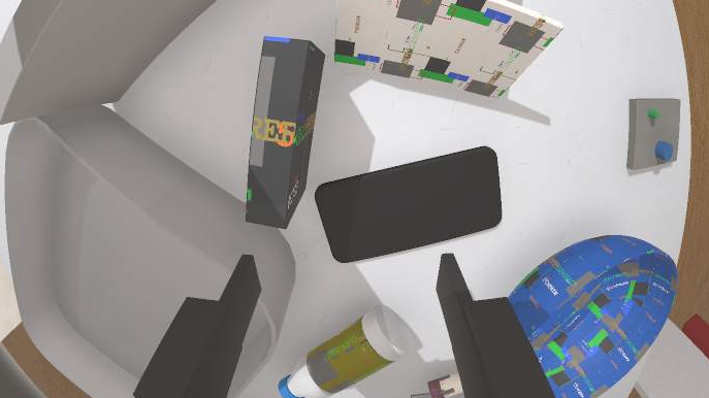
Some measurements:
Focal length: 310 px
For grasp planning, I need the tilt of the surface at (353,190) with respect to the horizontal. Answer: 0°
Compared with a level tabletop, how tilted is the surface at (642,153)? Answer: 0°
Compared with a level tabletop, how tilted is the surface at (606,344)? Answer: 63°
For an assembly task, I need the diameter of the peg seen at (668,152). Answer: 0.7 in
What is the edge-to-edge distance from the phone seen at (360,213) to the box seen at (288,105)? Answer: 0.3 in
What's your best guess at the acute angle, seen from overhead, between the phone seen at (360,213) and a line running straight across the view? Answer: 14°
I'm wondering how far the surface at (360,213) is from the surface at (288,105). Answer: 4.4 in
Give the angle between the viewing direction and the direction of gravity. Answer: 21°
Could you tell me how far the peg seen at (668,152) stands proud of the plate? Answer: 0.5 in
